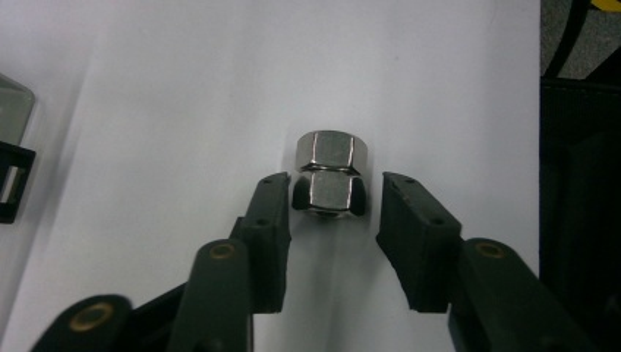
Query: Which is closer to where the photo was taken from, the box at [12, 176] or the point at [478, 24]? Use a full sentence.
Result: In this photo, of the box at [12, 176] and the point at [478, 24], the one closer to the camera is the box at [12, 176].
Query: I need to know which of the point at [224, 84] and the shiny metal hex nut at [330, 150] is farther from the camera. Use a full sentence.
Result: Of the point at [224, 84] and the shiny metal hex nut at [330, 150], the camera is farther from the point at [224, 84].
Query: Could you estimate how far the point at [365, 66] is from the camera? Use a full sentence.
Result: Looking through the camera, the point at [365, 66] is about 12.6 centimetres away.
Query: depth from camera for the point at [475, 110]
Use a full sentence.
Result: The distance from the camera to the point at [475, 110] comes out to 12.1 centimetres.
